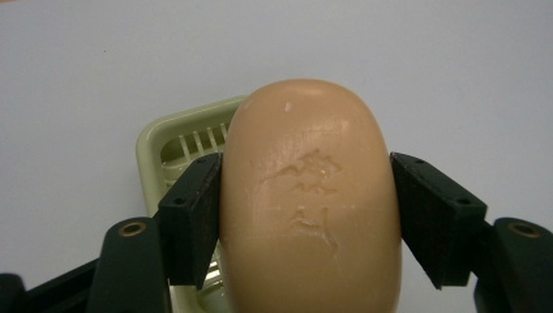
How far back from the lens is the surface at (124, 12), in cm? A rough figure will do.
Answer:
25 centimeters
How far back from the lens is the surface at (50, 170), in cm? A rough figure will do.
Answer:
18 centimeters
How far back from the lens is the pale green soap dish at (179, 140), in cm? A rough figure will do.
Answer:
18 centimeters
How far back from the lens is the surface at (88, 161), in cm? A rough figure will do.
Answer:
19 centimeters
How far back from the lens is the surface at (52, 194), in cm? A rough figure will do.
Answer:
17 centimeters
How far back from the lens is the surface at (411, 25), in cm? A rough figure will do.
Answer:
27 centimeters
